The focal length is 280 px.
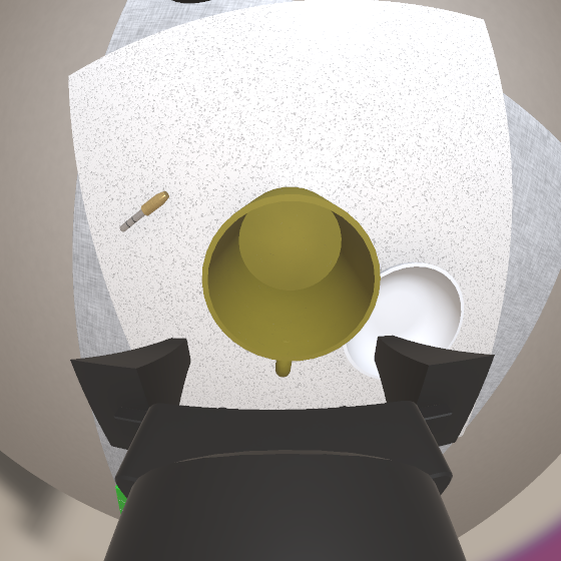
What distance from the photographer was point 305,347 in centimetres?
15.5

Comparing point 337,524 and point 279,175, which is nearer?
point 337,524

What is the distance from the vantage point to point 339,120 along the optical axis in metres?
0.19

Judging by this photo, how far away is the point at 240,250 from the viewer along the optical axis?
8.76 inches

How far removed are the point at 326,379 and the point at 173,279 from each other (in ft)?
0.58

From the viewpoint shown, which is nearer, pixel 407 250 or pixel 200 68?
pixel 200 68

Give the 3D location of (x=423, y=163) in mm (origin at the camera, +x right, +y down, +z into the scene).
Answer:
(115, -94, 195)

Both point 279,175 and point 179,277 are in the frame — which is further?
point 179,277

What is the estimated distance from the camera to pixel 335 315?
0.556ft

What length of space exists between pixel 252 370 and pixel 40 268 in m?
1.59

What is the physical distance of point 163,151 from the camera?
19.8 cm

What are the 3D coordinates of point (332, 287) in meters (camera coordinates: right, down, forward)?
(0.037, 0.005, 0.203)

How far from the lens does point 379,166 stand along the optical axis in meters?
0.20

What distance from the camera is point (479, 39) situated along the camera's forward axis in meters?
0.14

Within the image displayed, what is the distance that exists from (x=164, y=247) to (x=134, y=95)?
137mm

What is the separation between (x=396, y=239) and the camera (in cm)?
21.9

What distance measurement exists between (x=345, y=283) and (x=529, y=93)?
159.7cm
